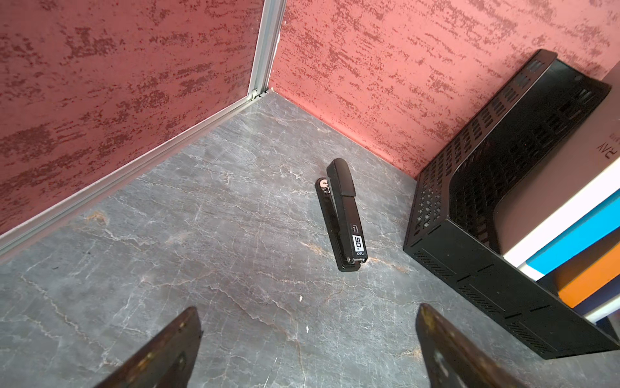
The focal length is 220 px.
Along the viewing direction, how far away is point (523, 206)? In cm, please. 30 cm
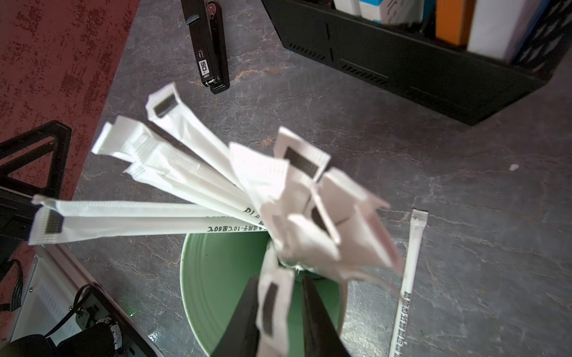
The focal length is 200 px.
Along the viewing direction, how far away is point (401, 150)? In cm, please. 23 cm
